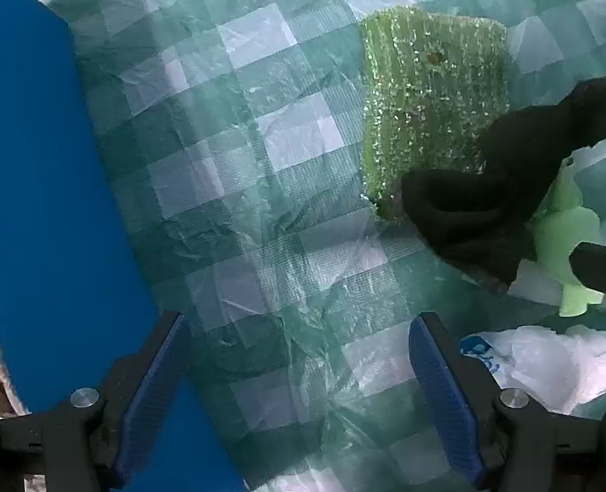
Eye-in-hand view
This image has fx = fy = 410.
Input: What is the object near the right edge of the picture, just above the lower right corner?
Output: It is a crumpled, whitish plastic bag or wrapper with a blue printed area.
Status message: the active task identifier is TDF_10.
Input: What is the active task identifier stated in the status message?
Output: The active task identifier is TDF_10.
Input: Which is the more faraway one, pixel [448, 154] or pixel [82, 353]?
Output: pixel [448, 154]
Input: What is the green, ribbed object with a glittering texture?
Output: It appears to be a scouring pad or sponge.
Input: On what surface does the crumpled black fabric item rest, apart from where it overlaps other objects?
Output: The black fabric item rests on a green and white checkered covering.
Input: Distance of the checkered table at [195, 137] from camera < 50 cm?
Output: yes
